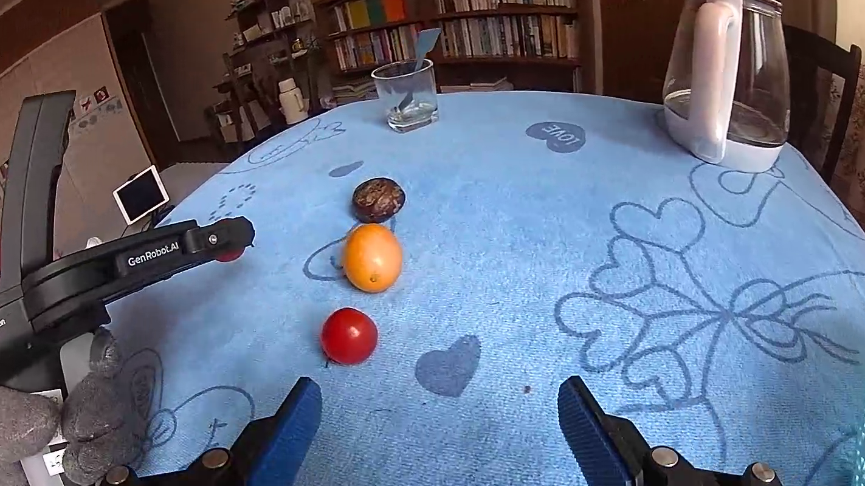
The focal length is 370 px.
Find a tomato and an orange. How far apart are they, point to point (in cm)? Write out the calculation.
Tomato: at (348, 338), depth: about 17.8 cm
Orange: at (371, 253), depth: about 20.9 cm
Offset across the image: about 4.5 cm
Depth offset = 20.9 - 17.8 = 3.1 cm
Straight-line distance = sqrt(offset across the image^2 + depth offset^2) = sqrt(4.5^2 + 3.1^2) = 5.5 cm
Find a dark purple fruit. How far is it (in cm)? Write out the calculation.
Position in the image: (378, 198)
Edge pixels: (354, 211), (401, 188)
Size in the image = sqrt((401 - 354)^2 + (211 - 188)^2) = 52 px
True size: about 3.9 cm
Distance from the camera = focal length * true size / size in the image = 370 * 3.9 / 52 = 27.8 cm
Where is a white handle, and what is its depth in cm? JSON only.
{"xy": [709, 58], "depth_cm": 18.7}
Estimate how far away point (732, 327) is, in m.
0.156
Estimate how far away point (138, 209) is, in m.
1.138
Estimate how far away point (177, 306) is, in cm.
24.5
